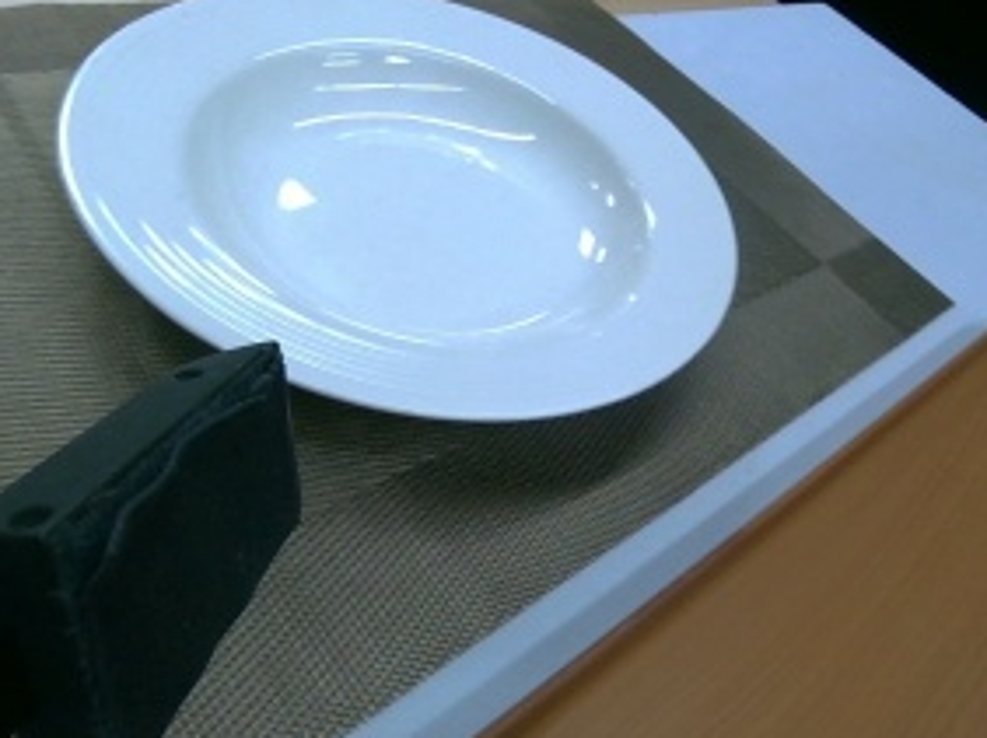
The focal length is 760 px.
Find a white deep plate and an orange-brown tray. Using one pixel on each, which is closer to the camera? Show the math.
White deep plate: pixel (383, 190), depth ≈ 27.5 cm
Orange-brown tray: pixel (894, 638), depth ≈ 22.3 cm
Depths: 22.3 < 27.5
Answer: orange-brown tray
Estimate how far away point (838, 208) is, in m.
0.390
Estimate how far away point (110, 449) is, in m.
0.065
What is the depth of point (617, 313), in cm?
24.6
